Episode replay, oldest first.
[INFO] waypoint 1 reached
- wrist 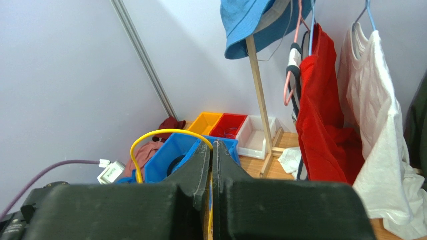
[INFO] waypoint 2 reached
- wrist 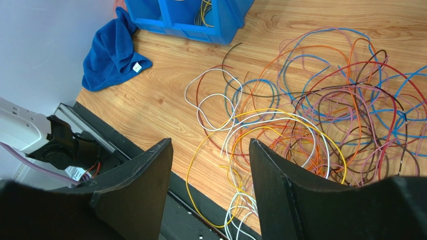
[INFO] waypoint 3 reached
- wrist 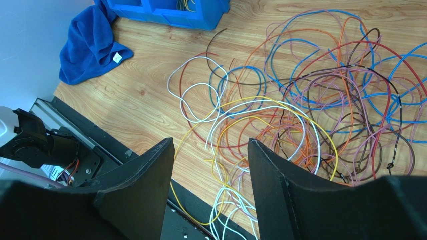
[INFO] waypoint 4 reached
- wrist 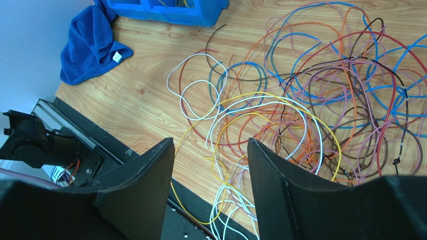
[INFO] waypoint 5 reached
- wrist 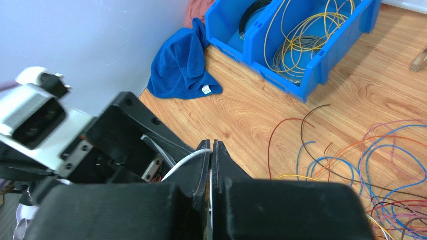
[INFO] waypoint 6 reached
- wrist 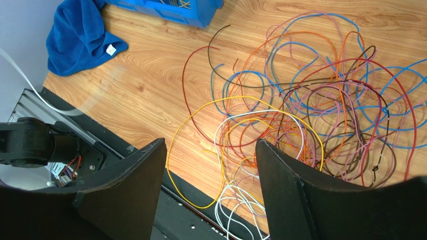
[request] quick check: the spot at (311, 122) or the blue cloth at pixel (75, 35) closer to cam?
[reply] spot at (311, 122)
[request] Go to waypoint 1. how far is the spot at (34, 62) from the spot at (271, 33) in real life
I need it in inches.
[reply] 29.0
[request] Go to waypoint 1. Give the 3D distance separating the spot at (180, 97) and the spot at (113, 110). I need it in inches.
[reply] 12.6
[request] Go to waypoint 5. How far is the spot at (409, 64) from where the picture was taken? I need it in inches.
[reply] 15.3
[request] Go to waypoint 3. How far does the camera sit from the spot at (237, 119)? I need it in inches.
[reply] 14.0
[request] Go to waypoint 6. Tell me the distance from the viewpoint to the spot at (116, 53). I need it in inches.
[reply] 20.7
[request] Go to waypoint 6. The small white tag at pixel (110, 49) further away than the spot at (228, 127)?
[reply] yep
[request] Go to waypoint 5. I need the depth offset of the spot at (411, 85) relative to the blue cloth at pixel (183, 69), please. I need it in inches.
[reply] -9.7
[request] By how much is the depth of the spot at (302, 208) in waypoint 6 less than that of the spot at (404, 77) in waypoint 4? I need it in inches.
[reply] 7.5
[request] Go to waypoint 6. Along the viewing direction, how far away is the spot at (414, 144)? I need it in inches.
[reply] 10.8
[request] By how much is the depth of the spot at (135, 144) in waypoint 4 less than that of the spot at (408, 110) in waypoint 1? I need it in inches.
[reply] 6.4
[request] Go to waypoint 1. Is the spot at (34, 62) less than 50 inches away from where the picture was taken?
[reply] yep
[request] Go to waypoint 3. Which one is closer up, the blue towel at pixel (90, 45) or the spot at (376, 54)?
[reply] spot at (376, 54)
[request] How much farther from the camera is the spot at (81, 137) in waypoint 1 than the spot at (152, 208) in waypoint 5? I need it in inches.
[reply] 31.0
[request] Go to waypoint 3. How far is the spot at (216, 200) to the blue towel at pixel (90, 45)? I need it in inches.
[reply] 20.8
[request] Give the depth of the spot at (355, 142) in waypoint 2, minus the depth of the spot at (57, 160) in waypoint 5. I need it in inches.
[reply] 4.5
